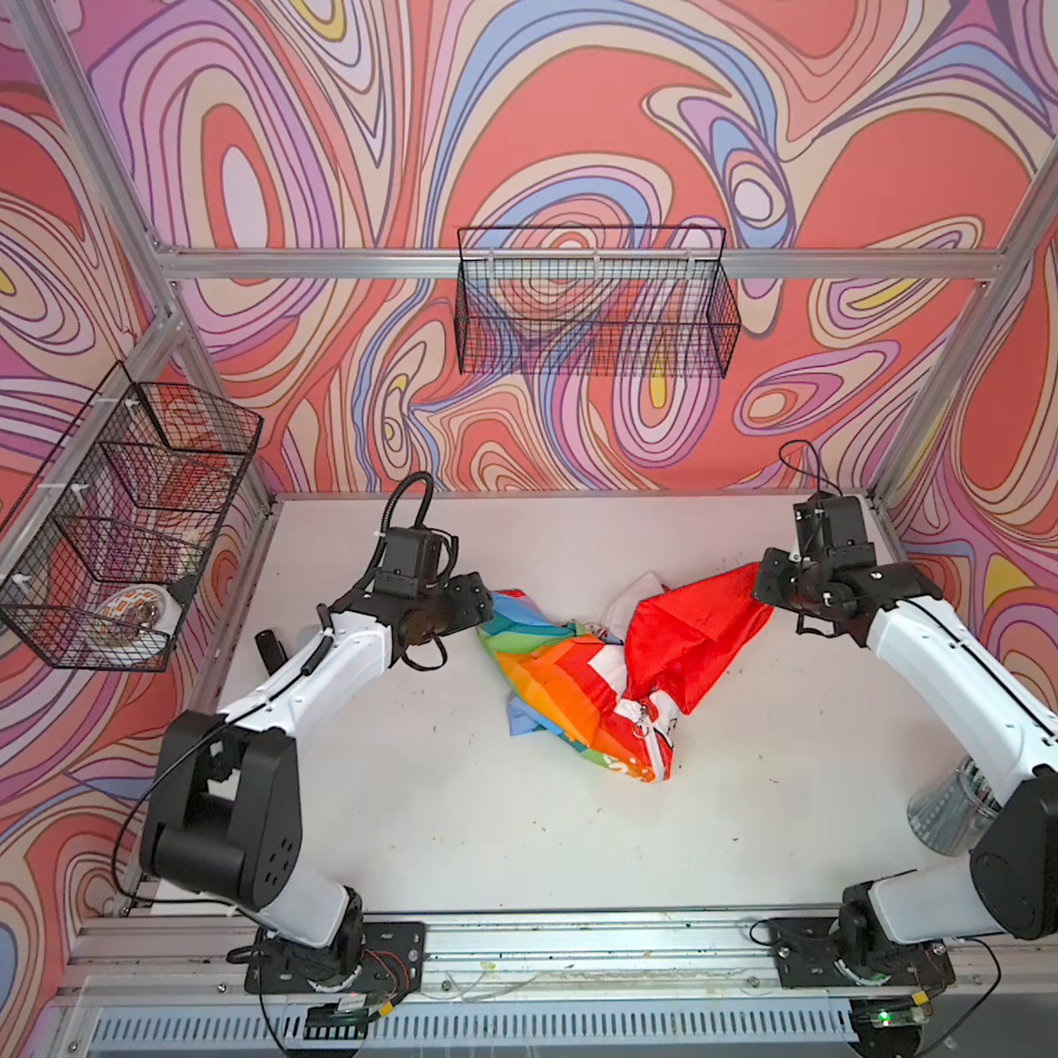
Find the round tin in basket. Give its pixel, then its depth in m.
(139, 618), 0.717 m
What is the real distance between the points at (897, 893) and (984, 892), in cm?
16.1
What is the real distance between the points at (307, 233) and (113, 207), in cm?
23.3
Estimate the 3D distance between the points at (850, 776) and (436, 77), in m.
1.036
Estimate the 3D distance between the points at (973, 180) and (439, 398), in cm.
80.6
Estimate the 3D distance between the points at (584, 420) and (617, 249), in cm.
30.3
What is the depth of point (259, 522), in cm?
124.4
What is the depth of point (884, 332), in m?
1.016
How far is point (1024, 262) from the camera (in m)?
0.891
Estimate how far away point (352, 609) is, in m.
0.635
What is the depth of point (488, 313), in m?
1.000
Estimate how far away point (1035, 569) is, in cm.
87.2
